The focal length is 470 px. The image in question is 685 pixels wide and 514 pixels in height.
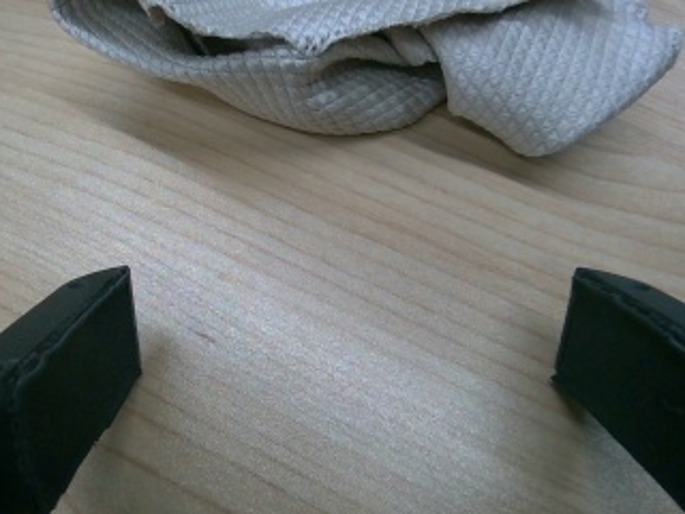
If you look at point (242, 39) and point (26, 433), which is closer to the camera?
point (26, 433)

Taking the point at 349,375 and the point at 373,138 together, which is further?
the point at 373,138

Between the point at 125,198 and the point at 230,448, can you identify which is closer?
the point at 230,448

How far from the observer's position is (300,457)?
3.49 inches

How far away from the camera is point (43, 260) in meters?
0.104

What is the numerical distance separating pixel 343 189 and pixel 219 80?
3.9 cm

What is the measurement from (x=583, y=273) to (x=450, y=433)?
0.039 m

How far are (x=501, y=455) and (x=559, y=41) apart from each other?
3.60 inches

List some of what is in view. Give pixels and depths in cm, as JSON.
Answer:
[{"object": "crumpled cloth", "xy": [367, 54], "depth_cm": 11.0}]

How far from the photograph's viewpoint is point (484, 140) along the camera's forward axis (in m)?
0.127

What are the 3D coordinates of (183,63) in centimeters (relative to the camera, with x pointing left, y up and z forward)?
(3.5, 4.3, 10.0)

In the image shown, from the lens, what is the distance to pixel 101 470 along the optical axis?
8.5cm

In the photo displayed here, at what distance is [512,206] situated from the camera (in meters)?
0.118

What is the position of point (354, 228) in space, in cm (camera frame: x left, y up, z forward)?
(-0.3, 0.7, 11.3)

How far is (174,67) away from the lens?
0.100 metres

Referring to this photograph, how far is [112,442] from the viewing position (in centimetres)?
8.7

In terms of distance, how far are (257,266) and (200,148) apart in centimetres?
3.9

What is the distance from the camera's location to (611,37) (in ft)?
0.370
